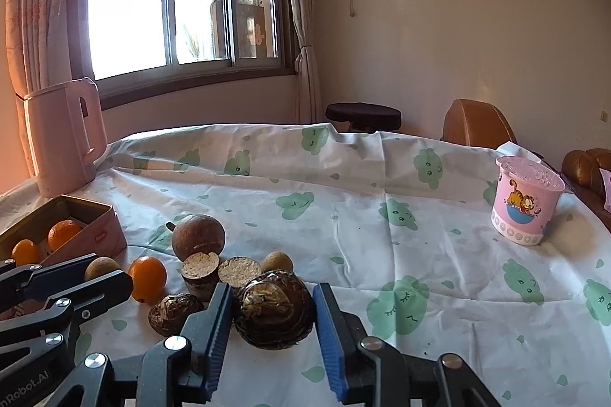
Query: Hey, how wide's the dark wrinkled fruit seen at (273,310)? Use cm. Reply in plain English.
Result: The estimated width of the dark wrinkled fruit seen at (273,310) is 3.5 cm.
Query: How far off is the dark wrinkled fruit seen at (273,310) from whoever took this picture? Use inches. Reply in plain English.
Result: The camera is separated from the dark wrinkled fruit seen at (273,310) by 4.2 in.
